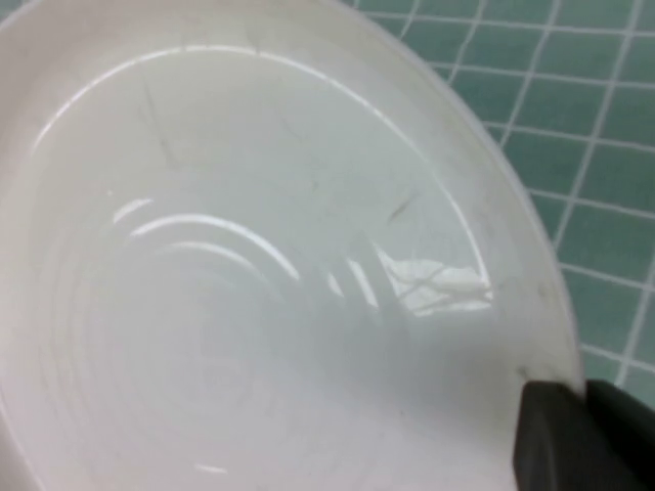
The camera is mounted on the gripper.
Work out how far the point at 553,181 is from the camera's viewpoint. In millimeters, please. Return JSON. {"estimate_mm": 358}
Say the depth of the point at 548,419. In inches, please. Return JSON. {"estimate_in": 3.8}
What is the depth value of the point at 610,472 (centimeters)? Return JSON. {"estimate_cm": 8.2}
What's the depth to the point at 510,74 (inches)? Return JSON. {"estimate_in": 15.7}
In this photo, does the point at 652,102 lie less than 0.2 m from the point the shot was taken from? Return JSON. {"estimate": false}
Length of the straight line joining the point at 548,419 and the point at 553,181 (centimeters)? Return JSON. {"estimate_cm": 28.8}
